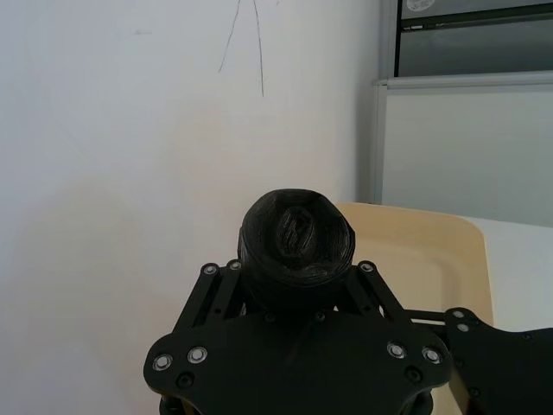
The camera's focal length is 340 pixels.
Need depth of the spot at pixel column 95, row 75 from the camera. Around 21.4 cm.
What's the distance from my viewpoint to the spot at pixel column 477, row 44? Estimated at 101.1 cm.
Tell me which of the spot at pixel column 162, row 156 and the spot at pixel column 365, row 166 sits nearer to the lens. It's the spot at pixel column 162, row 156.
